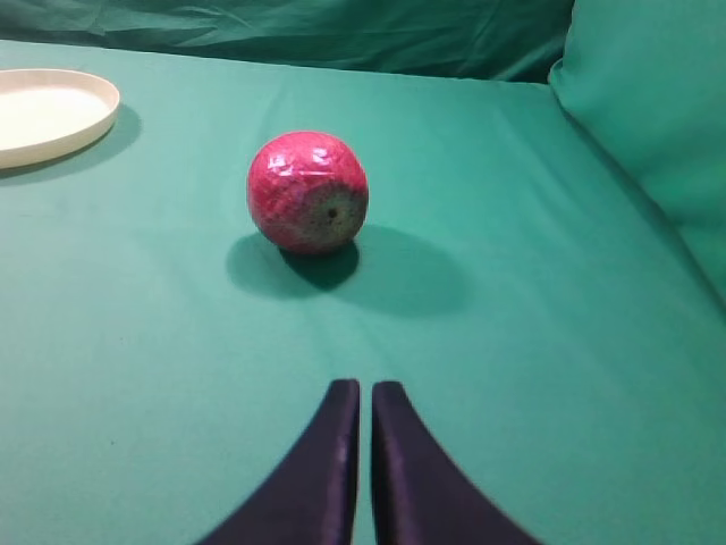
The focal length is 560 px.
Locate the apple with one point. If it isn't there, say 'unknown'.
Answer: (307, 189)
Say whether the table at pixel (477, 376) is located less than 0.7 m from the camera that shot this. Write 1 for yes and 0 for no. If it isn't there, say 'unknown'.
Answer: 1
